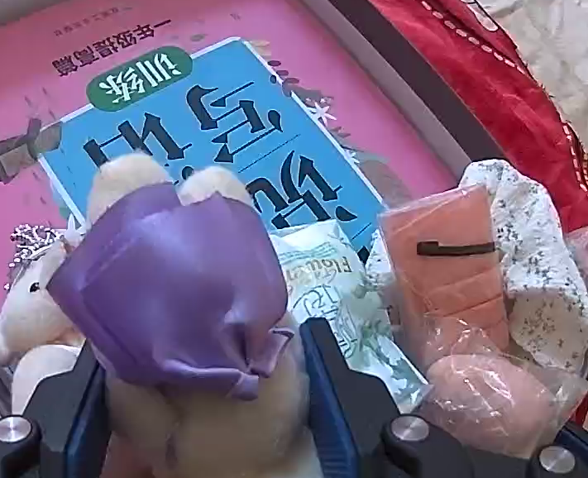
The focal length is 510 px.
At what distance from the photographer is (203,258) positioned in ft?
0.272

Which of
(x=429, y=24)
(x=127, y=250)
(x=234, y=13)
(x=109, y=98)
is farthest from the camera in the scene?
(x=429, y=24)

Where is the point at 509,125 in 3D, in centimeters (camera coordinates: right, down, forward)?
(13.1, -6.5, 27.9)

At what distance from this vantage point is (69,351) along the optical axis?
0.114 metres

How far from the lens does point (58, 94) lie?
0.185 meters

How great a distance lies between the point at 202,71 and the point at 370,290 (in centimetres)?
12.6

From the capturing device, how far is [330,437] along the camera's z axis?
0.087 metres

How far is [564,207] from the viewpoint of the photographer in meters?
0.277

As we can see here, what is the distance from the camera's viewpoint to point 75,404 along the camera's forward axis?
0.265 ft

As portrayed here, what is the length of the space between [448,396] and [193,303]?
90 millimetres

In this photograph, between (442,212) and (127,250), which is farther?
(442,212)

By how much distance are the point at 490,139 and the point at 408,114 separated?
46 millimetres

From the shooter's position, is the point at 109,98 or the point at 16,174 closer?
the point at 16,174

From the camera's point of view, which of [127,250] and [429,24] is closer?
[127,250]

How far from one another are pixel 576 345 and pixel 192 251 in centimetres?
14.7

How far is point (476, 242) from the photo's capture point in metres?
0.173

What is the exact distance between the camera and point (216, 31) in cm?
22.6

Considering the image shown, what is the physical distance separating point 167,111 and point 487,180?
0.134m

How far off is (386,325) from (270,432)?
8.0 cm

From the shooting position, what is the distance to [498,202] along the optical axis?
0.182 meters

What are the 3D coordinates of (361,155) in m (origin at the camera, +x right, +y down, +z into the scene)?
(0.032, -0.038, 0.233)

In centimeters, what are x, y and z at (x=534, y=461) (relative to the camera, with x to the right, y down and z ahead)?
(4.1, 3.7, 7.3)

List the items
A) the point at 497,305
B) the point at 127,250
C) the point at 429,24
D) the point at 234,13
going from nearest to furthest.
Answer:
the point at 127,250, the point at 497,305, the point at 234,13, the point at 429,24
